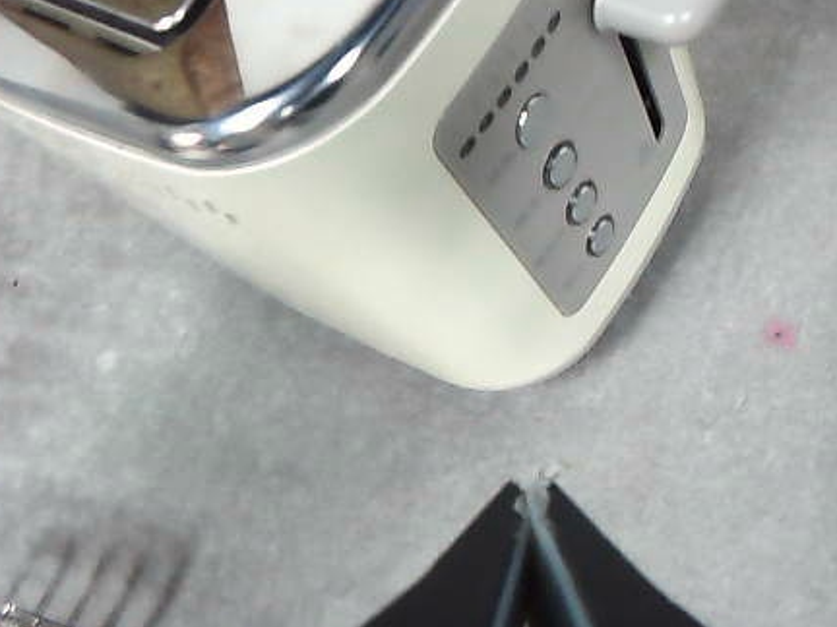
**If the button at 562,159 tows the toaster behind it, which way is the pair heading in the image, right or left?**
right

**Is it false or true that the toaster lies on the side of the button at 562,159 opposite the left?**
false

